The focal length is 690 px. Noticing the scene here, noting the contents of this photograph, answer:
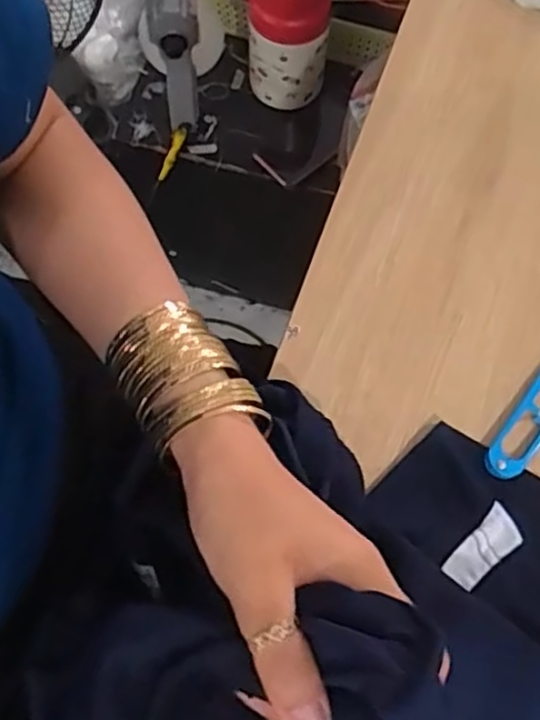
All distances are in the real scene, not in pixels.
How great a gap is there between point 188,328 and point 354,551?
5.13 inches

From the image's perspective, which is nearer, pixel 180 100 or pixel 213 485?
pixel 213 485

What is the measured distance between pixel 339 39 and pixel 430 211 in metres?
0.554

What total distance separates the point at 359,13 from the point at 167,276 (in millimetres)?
670

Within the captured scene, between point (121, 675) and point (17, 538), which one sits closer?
point (121, 675)

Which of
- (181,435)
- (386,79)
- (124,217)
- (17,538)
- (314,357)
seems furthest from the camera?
(386,79)

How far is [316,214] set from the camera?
2.867 ft

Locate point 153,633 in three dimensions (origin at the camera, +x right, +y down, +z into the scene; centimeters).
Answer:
(-4.3, 10.0, 26.9)

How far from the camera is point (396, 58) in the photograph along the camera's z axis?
1.672 ft

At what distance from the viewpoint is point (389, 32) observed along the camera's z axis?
2.836 ft

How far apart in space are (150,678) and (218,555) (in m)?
0.051

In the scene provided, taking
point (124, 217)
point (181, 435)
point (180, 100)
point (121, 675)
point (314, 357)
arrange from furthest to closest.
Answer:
point (180, 100), point (314, 357), point (124, 217), point (181, 435), point (121, 675)

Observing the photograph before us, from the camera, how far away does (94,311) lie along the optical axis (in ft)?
1.170

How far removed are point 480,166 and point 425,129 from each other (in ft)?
0.163

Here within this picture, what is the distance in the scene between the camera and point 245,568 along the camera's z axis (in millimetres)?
261

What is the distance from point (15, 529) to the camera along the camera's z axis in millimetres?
392

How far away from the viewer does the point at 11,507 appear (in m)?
0.380

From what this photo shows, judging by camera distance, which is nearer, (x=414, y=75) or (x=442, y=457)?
(x=442, y=457)

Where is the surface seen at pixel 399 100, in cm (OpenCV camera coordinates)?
(9.5, -19.1, 49.2)

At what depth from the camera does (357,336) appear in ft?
1.450

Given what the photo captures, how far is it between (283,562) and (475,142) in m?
0.355

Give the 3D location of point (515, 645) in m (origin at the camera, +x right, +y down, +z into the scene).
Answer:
(0.116, 0.133, 0.333)

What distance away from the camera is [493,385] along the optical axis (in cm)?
42.7
